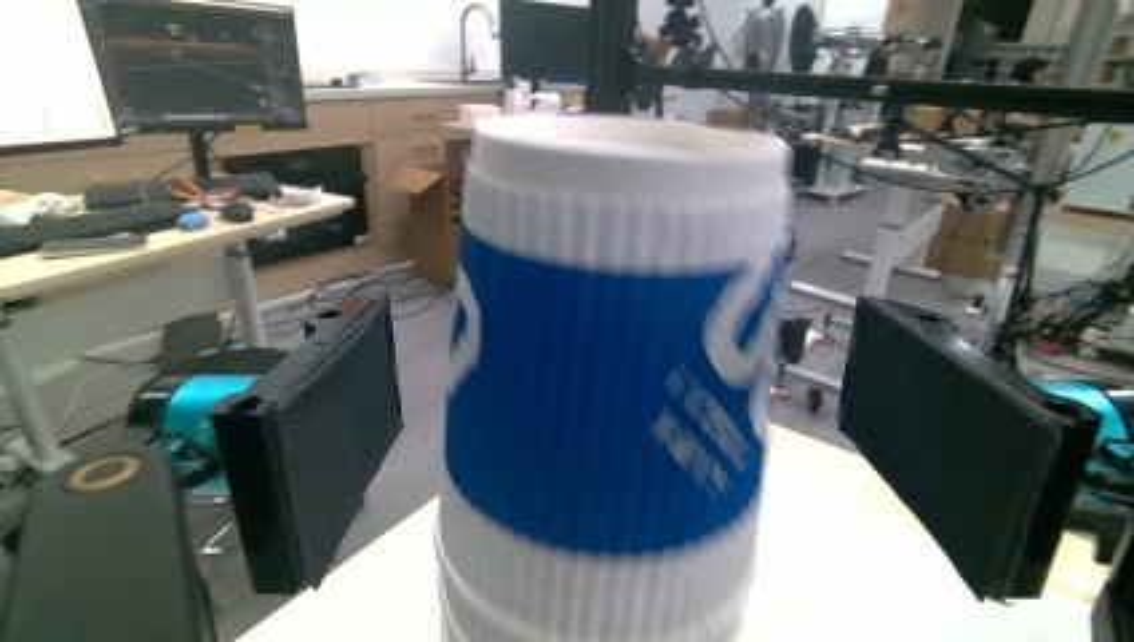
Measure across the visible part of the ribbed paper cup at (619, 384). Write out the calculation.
Actual size ≈ 5.5 cm
Endpoints: (452, 372), (764, 396)
Size in pixels = sqrt((764 - 452)^2 + (396 - 372)^2) = 313 px
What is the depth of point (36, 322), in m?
1.363
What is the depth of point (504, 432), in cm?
9.8
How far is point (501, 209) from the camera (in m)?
0.089
